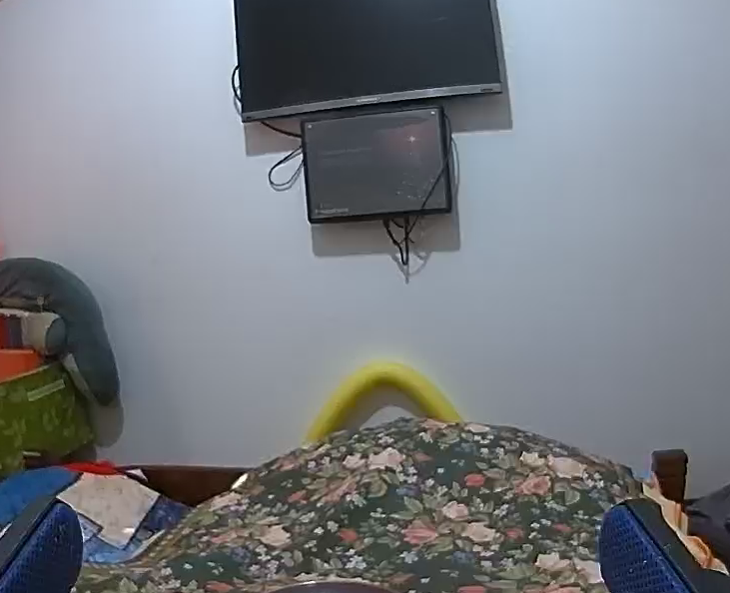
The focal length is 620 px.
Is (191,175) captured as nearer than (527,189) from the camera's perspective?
No

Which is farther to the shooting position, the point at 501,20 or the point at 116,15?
the point at 116,15

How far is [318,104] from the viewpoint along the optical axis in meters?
1.634

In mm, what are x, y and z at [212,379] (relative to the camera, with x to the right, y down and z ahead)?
(-473, 256, 1868)

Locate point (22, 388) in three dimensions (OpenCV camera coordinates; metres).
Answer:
(-1.011, 0.262, 1.615)

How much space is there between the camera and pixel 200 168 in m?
1.803

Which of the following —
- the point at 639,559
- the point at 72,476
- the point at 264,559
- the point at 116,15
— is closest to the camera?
the point at 639,559

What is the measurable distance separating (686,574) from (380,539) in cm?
66.6

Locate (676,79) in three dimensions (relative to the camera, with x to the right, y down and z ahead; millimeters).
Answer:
(882, -623, 1518)

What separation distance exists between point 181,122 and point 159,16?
0.383 meters

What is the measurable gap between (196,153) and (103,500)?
1.081 meters

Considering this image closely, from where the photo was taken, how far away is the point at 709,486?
64.07 inches

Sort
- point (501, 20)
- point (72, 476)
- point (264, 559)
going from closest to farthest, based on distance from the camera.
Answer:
point (264, 559) → point (72, 476) → point (501, 20)

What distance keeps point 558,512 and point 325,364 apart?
1.144 metres

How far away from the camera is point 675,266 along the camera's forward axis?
1.582m

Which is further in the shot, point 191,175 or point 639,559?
point 191,175

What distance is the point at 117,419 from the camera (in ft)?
6.401

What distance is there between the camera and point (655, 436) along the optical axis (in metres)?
1.644

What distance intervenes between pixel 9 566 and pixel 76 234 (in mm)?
2051

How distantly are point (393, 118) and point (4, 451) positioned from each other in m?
1.445

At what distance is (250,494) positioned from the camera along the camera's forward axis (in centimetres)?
90.0

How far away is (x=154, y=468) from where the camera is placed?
1240 millimetres

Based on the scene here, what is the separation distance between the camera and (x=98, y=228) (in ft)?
6.189
